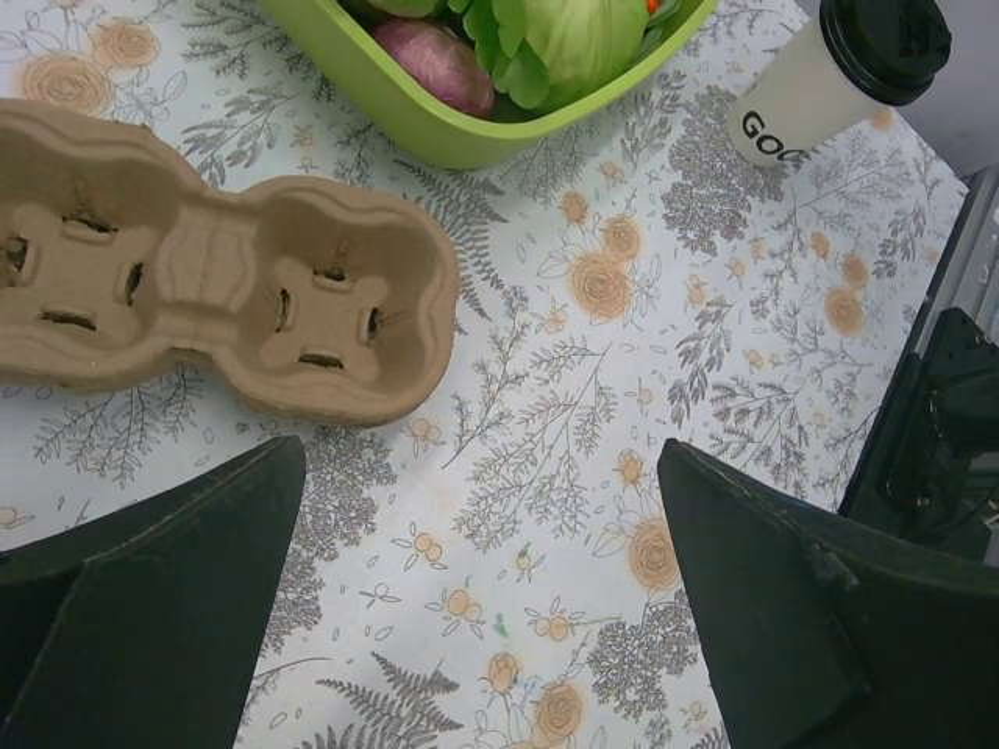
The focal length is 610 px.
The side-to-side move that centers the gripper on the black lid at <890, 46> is 9.6 inches to the right.
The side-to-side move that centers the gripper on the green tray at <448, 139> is 0.8 inches to the left.
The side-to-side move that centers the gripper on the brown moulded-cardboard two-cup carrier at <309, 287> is 3.4 inches to the left.
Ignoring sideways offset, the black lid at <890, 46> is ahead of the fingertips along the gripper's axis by 12.2 inches.
